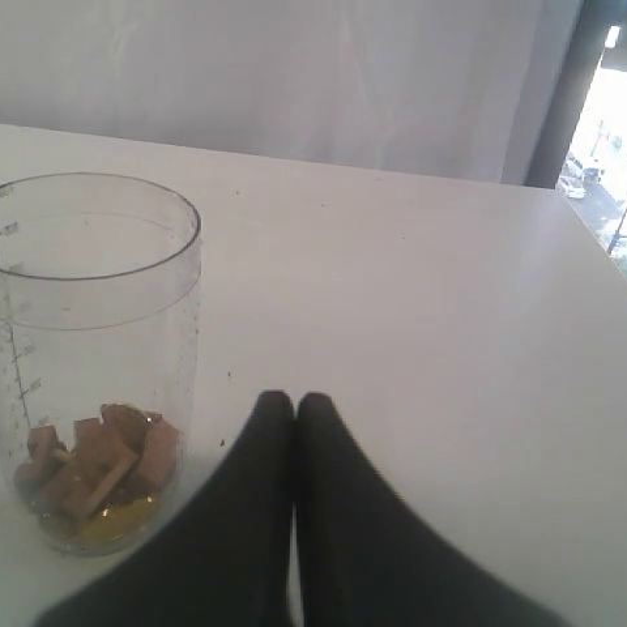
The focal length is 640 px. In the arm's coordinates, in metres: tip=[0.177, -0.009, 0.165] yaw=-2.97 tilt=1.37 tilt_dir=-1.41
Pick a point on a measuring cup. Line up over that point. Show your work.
Measuring cup: pixel (73, 353)
Spot straight below the gripper: below the image
Gap right in the image: about -0.066 m
Gap up in the image: about 0.080 m
Image right, in the arm's axes = (cos(yaw), sin(yaw)) = (cos(-2.97), sin(-2.97)) = (-0.985, -0.171)
Image up, in the arm's axes = (-sin(yaw), cos(yaw)) = (0.171, -0.985)
Move = gap right * image right + gap up * image up = -0.066 * (-0.985, -0.171) + 0.080 * (0.171, -0.985) = (0.079, -0.068) m
Goal = tip + move = (0.177, -0.009) + (0.079, -0.068) = (0.256, -0.077) m
Distance to move = sqrt(0.079^2 + (-0.068)^2) = 0.104 m
Lined up already (within 0.02 m)? 0.104 >= 0.02, so no
